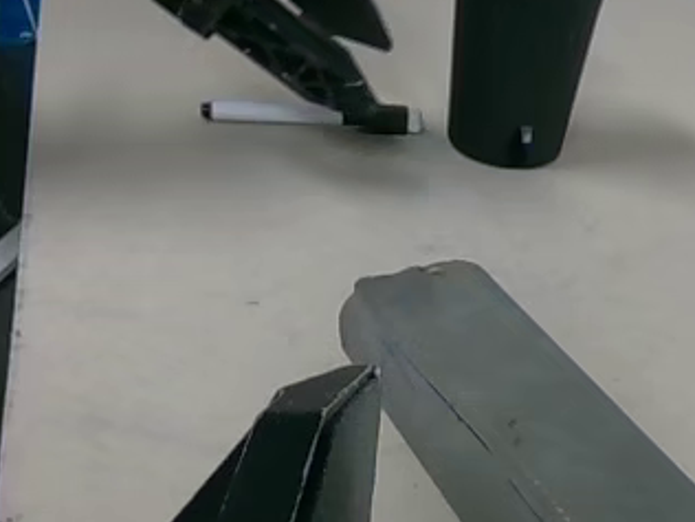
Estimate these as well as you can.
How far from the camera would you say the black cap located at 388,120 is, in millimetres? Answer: 435 mm
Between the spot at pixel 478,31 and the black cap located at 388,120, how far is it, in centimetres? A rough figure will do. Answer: 6 cm
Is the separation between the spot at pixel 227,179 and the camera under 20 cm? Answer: nope
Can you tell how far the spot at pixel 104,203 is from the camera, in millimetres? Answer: 369 mm
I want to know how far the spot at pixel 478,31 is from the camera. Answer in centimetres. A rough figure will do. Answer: 40 cm
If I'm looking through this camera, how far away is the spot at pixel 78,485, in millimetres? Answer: 239 mm
